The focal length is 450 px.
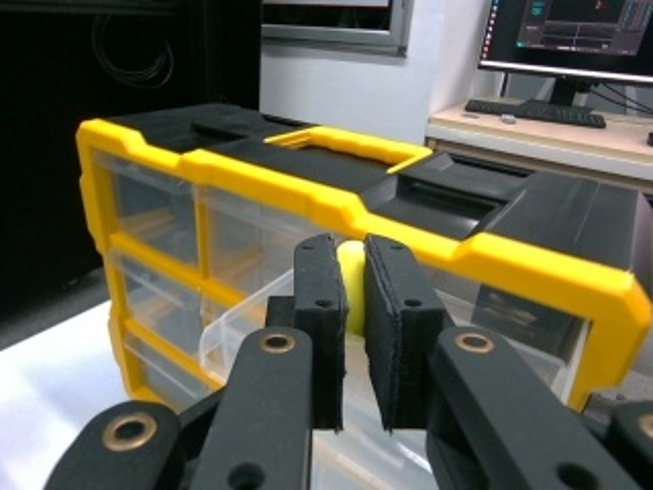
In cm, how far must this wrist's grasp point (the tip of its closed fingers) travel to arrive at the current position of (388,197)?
15.0

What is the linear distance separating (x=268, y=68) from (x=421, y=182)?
1.521 metres

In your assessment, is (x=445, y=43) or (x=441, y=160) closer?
(x=441, y=160)

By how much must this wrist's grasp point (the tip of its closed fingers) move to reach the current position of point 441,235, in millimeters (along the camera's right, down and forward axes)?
(51, -11, 104)

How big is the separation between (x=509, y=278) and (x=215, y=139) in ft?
0.803

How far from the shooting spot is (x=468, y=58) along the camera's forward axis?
1570mm

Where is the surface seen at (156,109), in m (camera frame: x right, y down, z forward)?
(-0.597, -0.476, 1.527)

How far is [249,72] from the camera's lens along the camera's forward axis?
1452 mm

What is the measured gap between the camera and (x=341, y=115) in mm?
1541

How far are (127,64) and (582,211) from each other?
1473 millimetres

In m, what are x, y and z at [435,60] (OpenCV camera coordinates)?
(0.325, -0.551, 1.333)

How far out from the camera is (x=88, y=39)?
1.266 metres

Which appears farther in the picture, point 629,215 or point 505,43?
point 505,43

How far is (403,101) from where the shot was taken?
1.420m

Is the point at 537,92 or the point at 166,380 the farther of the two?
the point at 537,92

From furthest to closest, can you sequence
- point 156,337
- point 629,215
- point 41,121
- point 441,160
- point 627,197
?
point 41,121
point 156,337
point 441,160
point 627,197
point 629,215

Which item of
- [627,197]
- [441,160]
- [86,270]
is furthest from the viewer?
[86,270]

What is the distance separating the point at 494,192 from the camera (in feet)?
0.846

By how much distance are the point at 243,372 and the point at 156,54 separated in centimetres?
161.3

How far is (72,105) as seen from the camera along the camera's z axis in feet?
4.263

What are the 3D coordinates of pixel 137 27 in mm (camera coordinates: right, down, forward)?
(-588, -677, 1350)

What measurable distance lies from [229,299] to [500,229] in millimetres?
196

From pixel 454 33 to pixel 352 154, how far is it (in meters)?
1.237

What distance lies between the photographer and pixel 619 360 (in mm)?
177

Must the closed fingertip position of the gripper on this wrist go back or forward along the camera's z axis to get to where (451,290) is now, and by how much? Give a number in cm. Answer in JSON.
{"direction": "forward", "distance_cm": 10.2}

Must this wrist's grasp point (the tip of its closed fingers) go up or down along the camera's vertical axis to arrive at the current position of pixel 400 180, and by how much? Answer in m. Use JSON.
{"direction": "up", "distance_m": 0.046}

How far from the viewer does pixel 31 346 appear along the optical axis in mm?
556
